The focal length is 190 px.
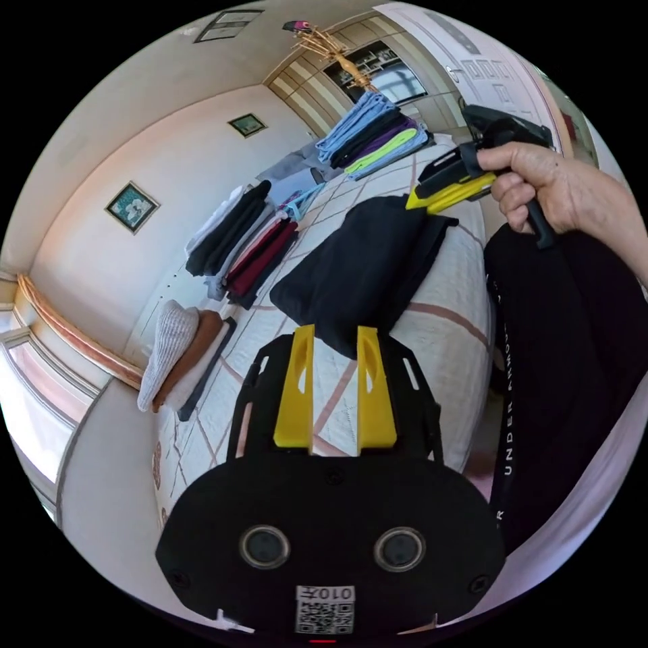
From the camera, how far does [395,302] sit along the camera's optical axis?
0.834ft

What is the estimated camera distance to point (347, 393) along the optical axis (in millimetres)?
244

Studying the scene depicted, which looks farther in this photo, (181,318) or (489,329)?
(181,318)

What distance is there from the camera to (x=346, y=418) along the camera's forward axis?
0.742 feet

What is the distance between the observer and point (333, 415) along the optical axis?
238 millimetres

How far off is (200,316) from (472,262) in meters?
0.80

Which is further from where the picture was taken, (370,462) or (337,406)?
(337,406)

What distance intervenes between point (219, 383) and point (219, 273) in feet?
1.22

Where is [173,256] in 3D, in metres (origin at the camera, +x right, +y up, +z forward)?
(-2.092, 1.028, 1.974)

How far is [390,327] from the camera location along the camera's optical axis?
248 mm

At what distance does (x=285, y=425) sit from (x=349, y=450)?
0.581 feet

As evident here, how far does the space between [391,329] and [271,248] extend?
0.62m

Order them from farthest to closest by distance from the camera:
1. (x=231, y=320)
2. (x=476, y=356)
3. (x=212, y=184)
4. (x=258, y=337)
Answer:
(x=212, y=184), (x=231, y=320), (x=258, y=337), (x=476, y=356)

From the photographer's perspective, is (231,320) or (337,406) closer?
(337,406)

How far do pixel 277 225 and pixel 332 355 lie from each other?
637 mm

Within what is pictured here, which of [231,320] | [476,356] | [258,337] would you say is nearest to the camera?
[476,356]

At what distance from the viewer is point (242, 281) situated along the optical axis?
66.0 centimetres

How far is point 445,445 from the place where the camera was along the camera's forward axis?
0.580 ft

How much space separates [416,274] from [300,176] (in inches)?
98.30

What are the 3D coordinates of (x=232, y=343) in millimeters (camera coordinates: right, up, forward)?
(-329, -40, 618)

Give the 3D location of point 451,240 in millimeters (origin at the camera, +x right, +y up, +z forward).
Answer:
(226, 164, 274)

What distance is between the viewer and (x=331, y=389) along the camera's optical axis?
261mm

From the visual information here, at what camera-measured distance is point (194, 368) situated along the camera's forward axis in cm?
57.0
